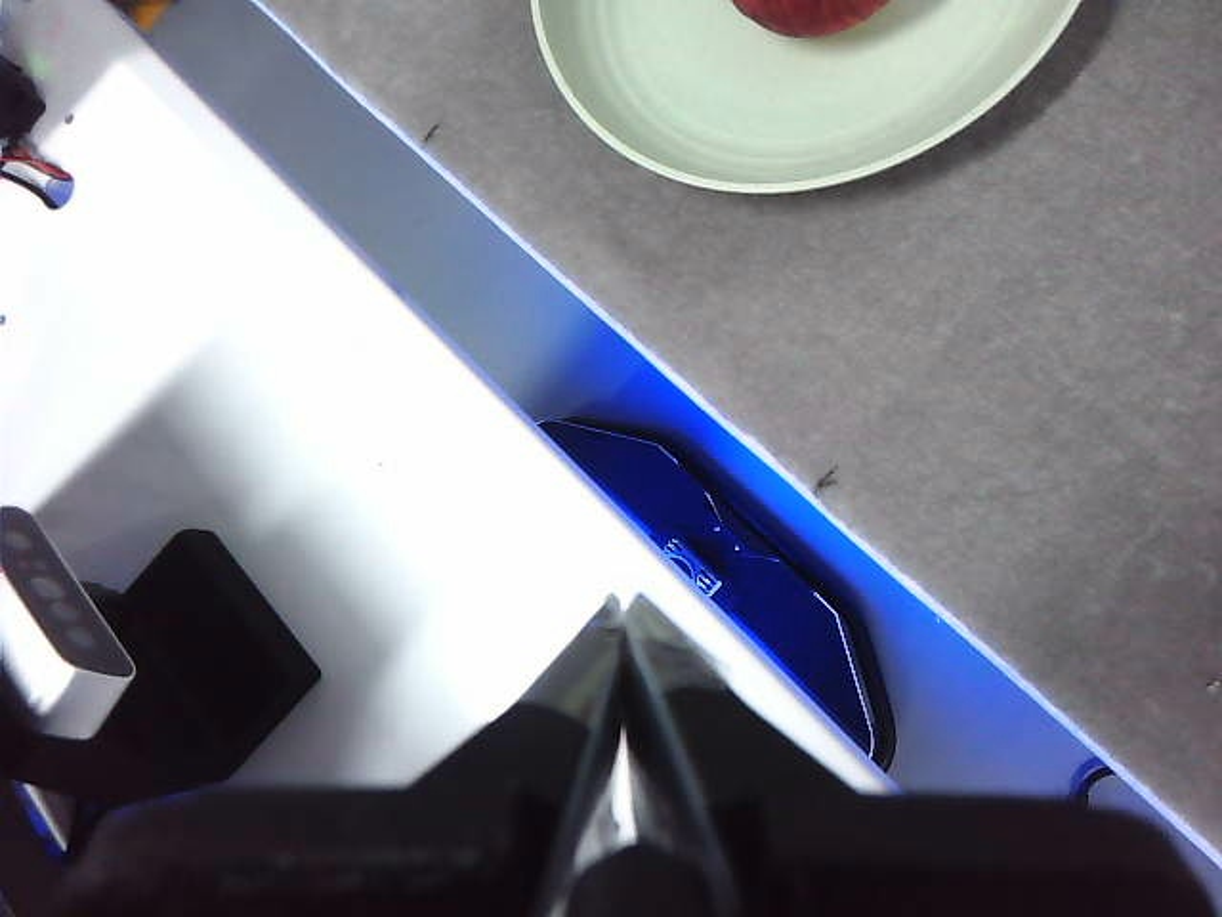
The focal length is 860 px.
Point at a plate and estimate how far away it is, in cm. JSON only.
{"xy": [711, 100], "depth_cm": 32.6}
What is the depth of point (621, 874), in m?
0.092
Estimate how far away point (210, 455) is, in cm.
38.3
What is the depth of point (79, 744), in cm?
33.5
